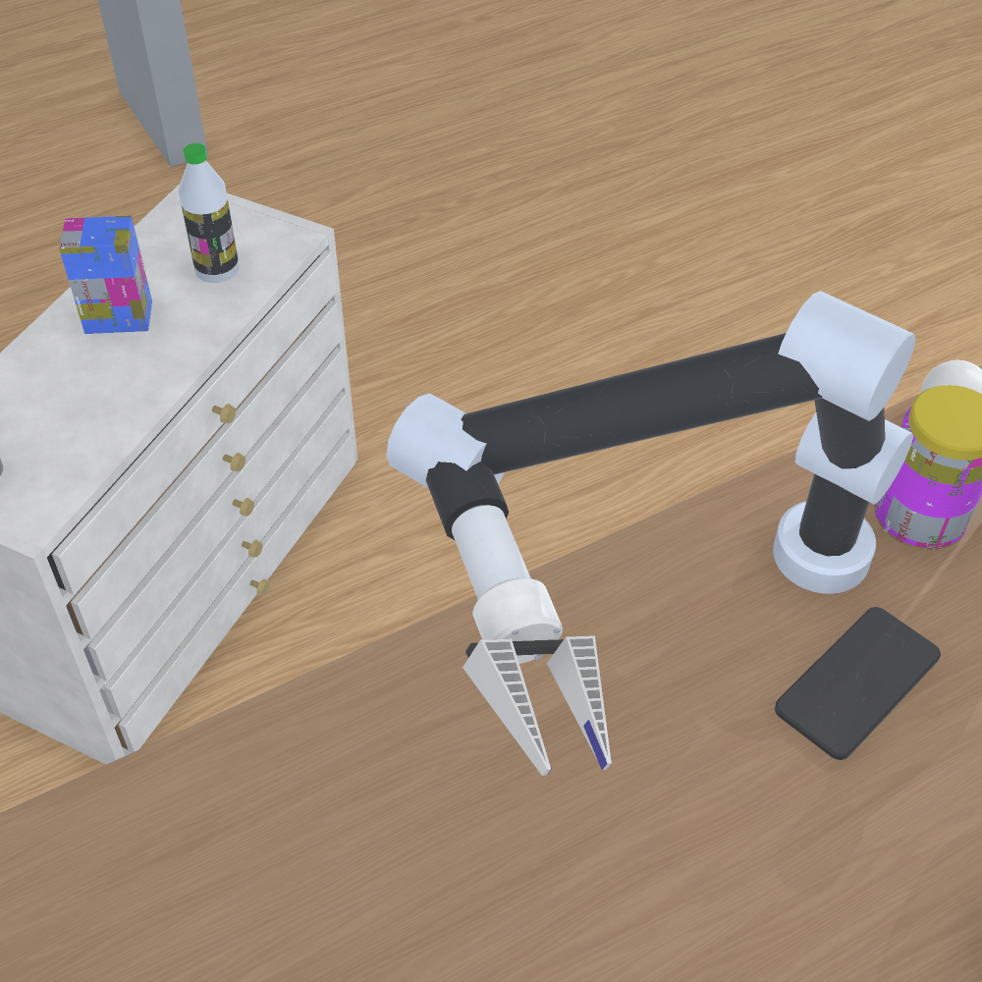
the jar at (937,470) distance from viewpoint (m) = 1.17
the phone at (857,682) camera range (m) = 1.15
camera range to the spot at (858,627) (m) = 1.19
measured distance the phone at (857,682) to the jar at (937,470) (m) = 0.19
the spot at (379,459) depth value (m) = 2.44
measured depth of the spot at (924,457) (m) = 1.17
